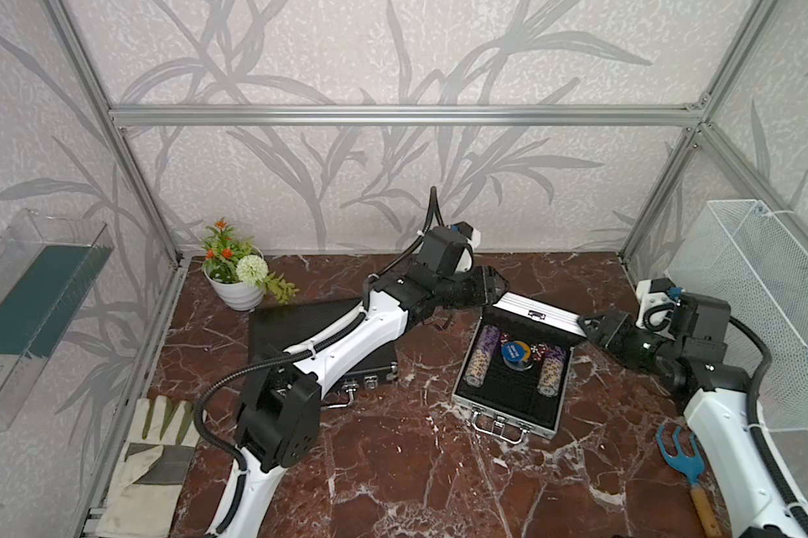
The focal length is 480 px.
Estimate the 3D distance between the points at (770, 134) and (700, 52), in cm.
20.0
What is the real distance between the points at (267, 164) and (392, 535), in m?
0.797
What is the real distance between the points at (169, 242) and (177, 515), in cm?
67.0
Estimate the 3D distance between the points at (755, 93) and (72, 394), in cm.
136.1
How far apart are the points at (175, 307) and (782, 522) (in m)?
1.118
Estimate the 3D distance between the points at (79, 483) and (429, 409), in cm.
68.1
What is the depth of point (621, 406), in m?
0.965
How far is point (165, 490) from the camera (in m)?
0.853
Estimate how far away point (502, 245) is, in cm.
126.5
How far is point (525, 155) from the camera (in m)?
1.063
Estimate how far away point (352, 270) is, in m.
1.201
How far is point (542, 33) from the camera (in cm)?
86.5
